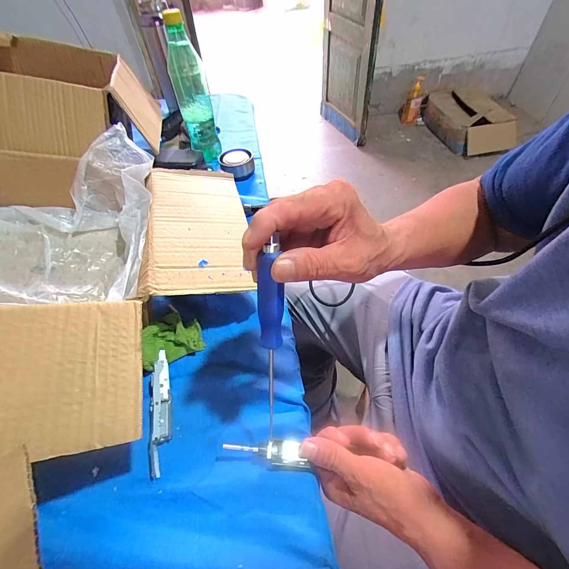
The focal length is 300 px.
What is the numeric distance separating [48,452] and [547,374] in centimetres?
38.6

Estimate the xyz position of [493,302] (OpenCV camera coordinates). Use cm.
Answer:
(19.2, 1.7, 27.7)

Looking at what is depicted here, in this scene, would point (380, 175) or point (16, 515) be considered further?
point (380, 175)

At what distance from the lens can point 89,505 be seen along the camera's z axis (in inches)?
10.67

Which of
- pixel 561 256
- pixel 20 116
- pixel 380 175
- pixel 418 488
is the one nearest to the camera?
pixel 561 256

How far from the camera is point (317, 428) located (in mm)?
730

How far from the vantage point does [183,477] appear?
27.9 cm

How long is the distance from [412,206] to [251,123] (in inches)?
37.72

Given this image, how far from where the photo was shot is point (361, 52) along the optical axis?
55.92 inches

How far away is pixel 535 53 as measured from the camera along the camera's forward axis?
1702 mm

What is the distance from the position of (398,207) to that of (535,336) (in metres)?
1.274

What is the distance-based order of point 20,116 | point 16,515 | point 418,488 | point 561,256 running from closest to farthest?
point 16,515 < point 561,256 < point 418,488 < point 20,116

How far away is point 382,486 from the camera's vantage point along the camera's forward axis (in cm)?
24.4

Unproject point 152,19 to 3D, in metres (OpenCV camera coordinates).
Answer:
(-0.282, -0.567, 0.643)

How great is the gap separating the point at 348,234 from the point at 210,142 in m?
0.516

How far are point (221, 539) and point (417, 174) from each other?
1.725 metres

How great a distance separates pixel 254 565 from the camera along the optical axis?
239 millimetres

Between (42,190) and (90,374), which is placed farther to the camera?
(42,190)

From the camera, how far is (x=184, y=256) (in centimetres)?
35.4

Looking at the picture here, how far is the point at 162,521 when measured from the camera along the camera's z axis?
260 mm

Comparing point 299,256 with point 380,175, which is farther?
point 380,175

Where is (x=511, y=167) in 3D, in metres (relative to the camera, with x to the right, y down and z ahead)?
(0.225, -0.116, 0.298)

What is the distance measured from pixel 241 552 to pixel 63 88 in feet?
1.911
